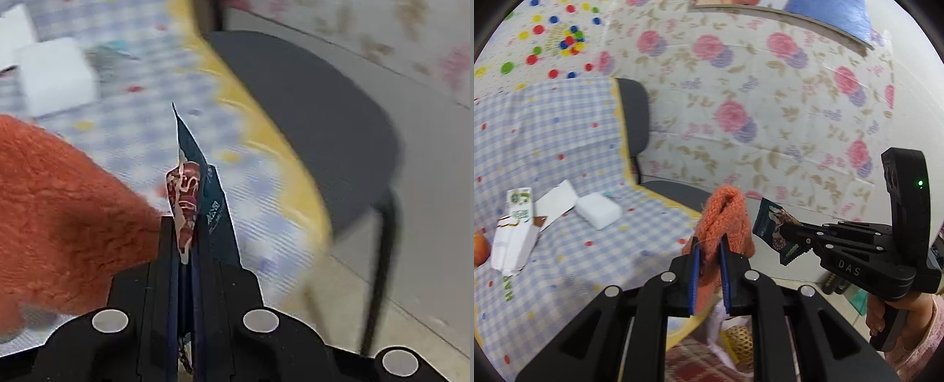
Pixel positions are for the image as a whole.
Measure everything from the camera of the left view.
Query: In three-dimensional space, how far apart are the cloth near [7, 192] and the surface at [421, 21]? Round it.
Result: 51 cm
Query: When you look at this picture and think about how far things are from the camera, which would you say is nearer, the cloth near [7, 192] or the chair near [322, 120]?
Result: the cloth
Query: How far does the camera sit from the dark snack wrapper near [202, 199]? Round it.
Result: 12 cm
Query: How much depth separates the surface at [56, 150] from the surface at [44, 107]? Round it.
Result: 24 cm
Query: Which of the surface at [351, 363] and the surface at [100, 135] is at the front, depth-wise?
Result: the surface at [351, 363]
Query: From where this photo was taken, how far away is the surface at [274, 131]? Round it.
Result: 36 cm
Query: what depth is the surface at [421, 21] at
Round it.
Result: 49 cm
